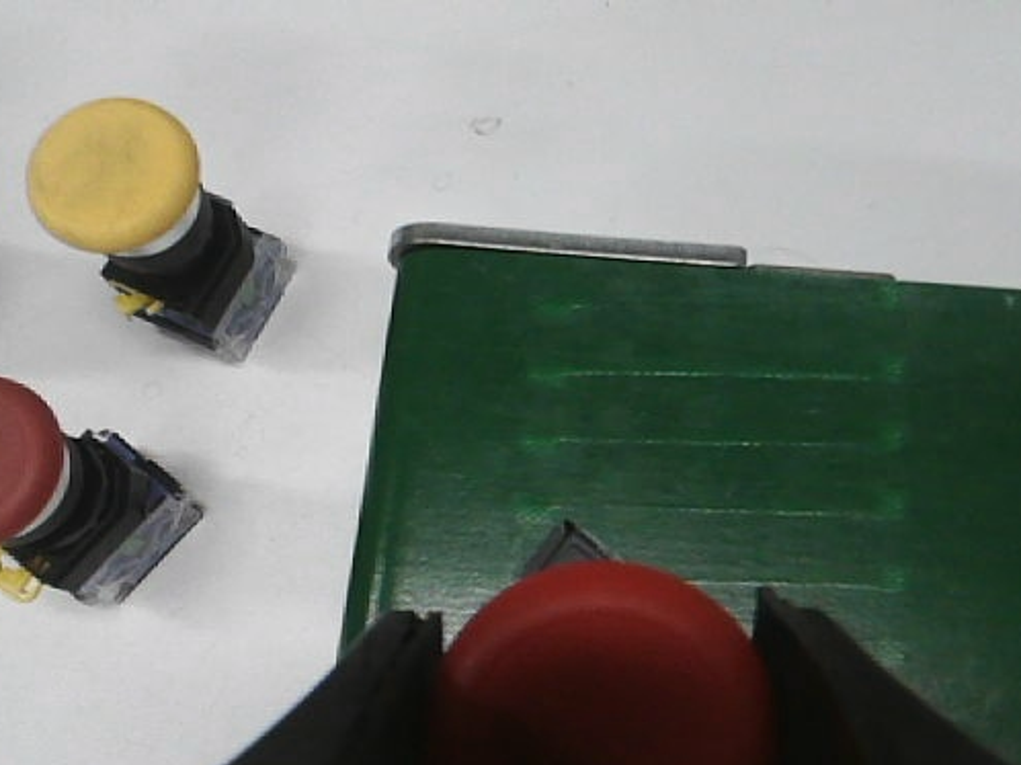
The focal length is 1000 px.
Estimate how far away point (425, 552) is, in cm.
20.8
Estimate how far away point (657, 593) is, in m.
0.111
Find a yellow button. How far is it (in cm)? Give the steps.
Pixel: (115, 165)
Opposite edges: (29, 176), (197, 176)
Size in pixels = 197 - 29 = 168 px
Real size ≈ 3.7 cm
Distance = focal length · real size / size in pixels = 1000 · 3.7 / 168 = 22.0 cm
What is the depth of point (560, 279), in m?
0.223
